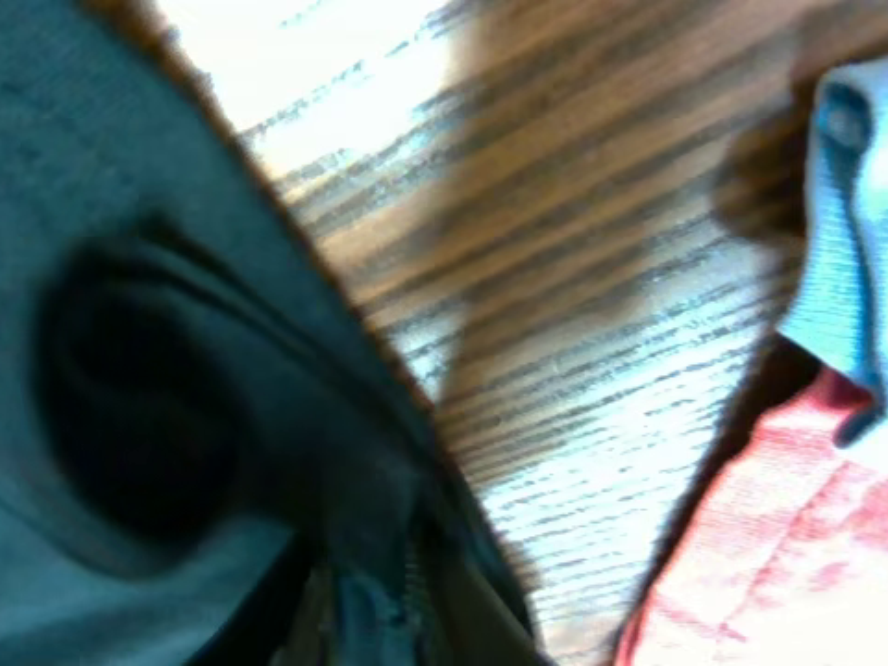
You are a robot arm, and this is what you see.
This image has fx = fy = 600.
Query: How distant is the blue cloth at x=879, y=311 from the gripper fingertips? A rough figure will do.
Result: The distance separating the blue cloth at x=879, y=311 from the fingertips is 7 centimetres.
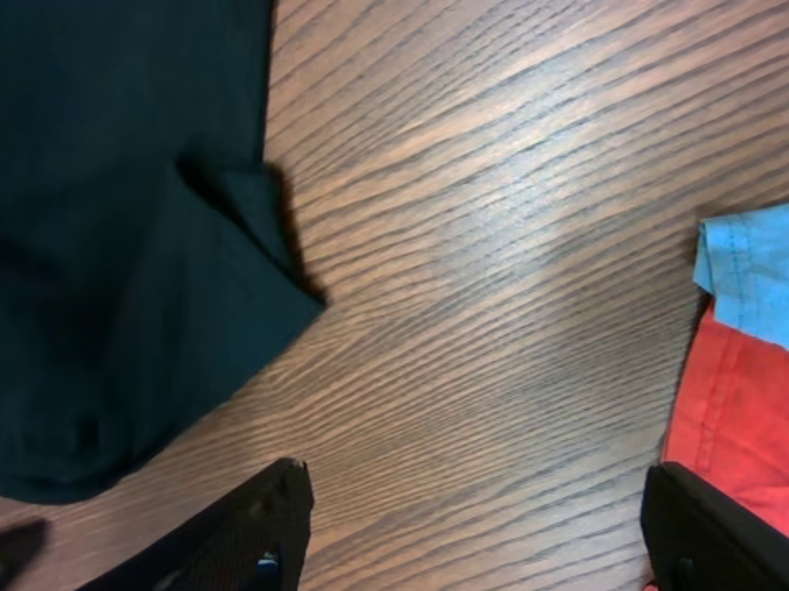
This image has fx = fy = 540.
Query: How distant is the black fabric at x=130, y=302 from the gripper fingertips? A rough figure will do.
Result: The distance separating the black fabric at x=130, y=302 from the fingertips is 27 centimetres.
